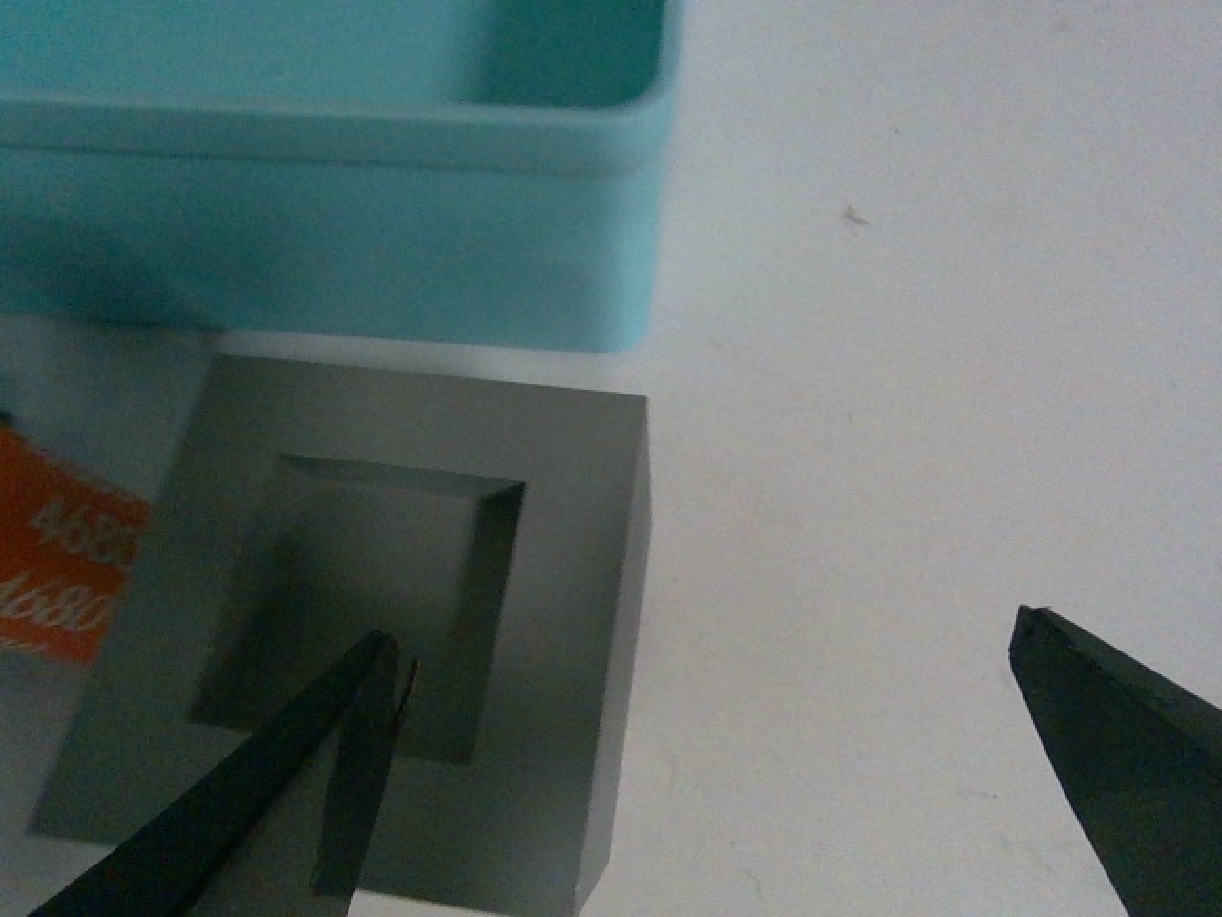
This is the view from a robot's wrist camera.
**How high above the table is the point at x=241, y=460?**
approx. 0.076 meters

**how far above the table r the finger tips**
approx. 0.105 meters

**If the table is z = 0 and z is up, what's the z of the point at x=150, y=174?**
approx. 0.083 meters

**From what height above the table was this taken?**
approx. 0.207 meters

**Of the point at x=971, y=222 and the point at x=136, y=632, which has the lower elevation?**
the point at x=971, y=222

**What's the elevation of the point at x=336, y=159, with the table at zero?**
approx. 0.090 meters

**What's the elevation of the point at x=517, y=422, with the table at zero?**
approx. 0.075 meters

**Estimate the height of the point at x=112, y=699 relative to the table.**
approx. 0.077 meters

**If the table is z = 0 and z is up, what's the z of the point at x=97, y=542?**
approx. 0.041 meters

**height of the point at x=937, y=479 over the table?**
approx. 0.000 meters

